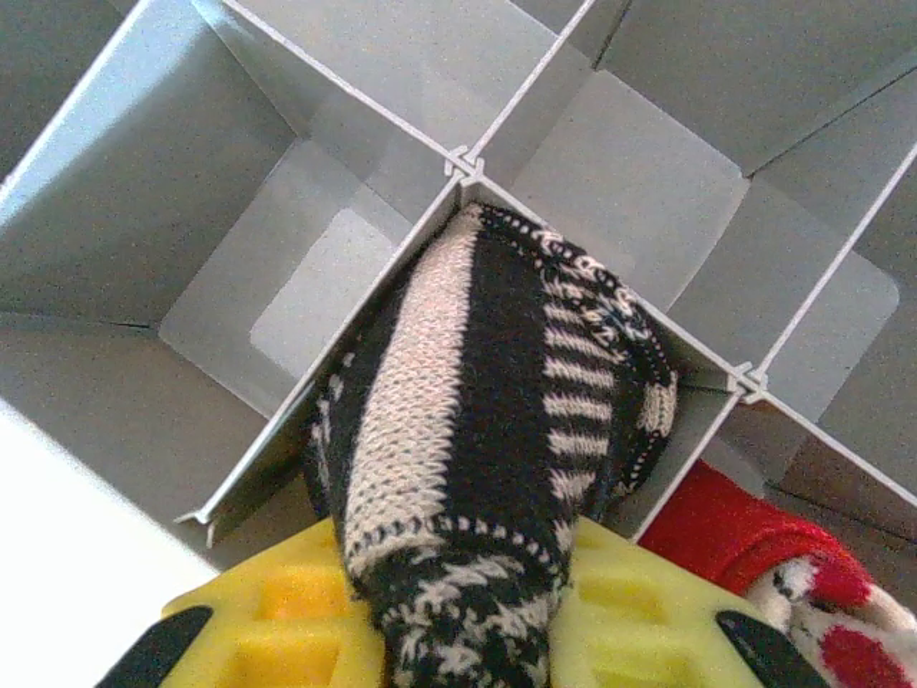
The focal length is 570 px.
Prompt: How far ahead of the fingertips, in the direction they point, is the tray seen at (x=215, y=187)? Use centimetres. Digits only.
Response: 8.2

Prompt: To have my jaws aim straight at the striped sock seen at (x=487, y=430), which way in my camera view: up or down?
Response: up

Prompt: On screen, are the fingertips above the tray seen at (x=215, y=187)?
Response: no

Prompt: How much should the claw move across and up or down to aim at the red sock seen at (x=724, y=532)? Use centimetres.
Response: 4.4 to the right, 0.2 up

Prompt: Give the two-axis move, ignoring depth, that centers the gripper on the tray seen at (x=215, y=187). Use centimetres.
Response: 6.6 to the left, 4.3 up

